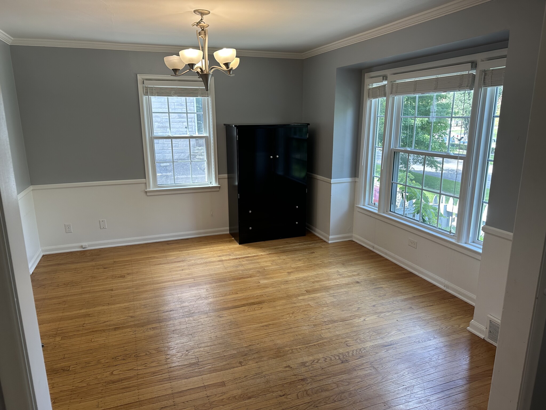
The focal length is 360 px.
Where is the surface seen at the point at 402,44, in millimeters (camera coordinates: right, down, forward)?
(1198, -1484, 3357)

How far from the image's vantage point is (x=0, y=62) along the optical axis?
142 inches

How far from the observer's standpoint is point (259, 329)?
289 centimetres

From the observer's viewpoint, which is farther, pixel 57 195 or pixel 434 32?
pixel 57 195

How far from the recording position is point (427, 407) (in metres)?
2.10

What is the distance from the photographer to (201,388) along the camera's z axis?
2.26 metres

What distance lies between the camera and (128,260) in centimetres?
430

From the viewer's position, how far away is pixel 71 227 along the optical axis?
4.54 meters

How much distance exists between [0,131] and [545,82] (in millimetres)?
1614

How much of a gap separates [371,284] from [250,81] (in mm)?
3069

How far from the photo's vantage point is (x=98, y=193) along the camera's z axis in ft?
15.0

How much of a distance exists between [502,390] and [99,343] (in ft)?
8.41

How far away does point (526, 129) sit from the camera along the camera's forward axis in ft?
7.72

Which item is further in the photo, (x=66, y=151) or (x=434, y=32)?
(x=66, y=151)

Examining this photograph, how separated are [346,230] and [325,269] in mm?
1092

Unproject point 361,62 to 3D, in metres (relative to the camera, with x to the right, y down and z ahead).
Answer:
(0.96, -1.55, 3.93)

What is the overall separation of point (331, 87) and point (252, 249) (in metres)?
2.27

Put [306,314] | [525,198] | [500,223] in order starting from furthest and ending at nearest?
[306,314] > [500,223] > [525,198]

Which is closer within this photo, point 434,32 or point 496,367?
point 496,367

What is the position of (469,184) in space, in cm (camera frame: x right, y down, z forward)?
(177, -19, 326)

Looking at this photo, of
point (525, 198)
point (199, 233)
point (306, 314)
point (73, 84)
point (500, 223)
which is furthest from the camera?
point (199, 233)

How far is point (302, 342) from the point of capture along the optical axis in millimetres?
2717

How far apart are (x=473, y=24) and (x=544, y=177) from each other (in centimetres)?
206
